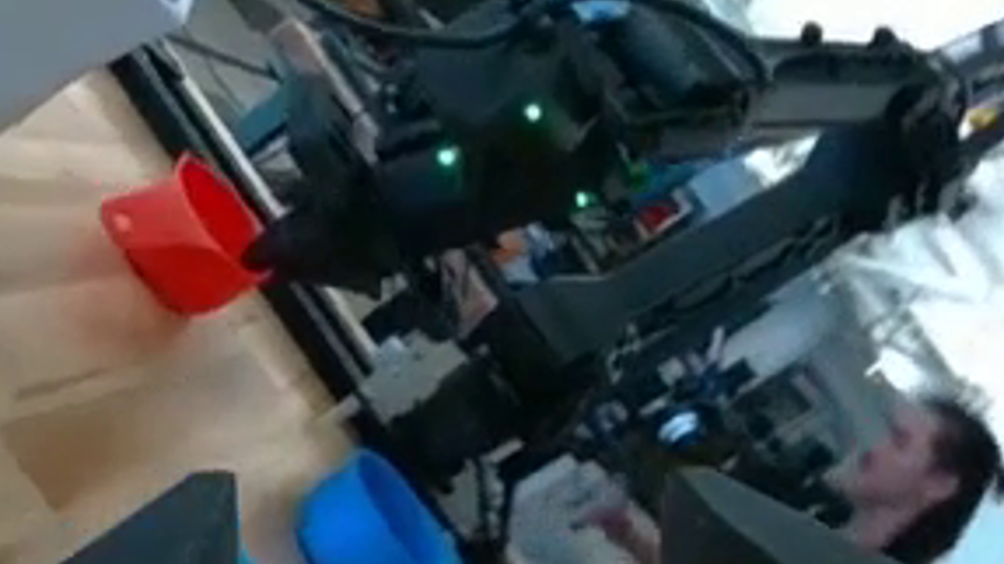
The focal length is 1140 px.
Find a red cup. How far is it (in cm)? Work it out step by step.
Pixel: (180, 225)
Endpoints: (153, 184), (233, 295)
Apparent span = sqrt((233 - 153)^2 + (295 - 184)^2) = 137 px
Actual span: about 7.3 cm
Distance from the camera = focal length * actual span / apparent span = 1140 * 7.3 / 137 = 60.7 cm
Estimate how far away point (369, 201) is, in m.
0.582
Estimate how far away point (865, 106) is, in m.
0.632
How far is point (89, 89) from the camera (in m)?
0.717
